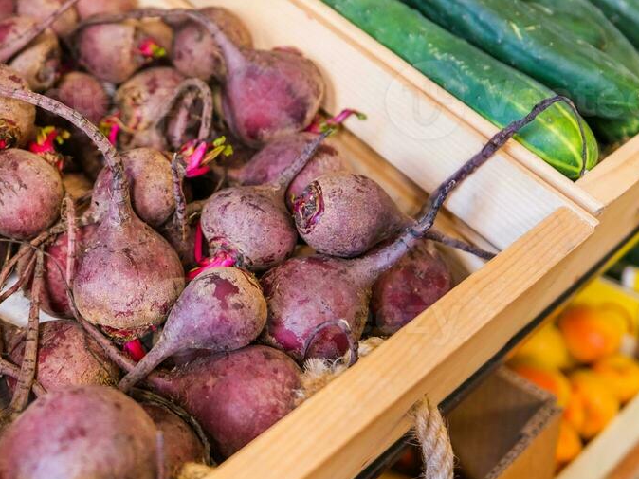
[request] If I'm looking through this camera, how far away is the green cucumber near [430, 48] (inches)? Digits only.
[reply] 30.1
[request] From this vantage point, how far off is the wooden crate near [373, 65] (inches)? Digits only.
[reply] 28.9
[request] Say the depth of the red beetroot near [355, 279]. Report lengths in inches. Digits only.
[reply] 25.2
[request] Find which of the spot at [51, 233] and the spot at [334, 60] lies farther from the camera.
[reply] spot at [334, 60]
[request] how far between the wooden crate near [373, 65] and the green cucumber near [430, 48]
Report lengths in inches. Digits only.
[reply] 2.1
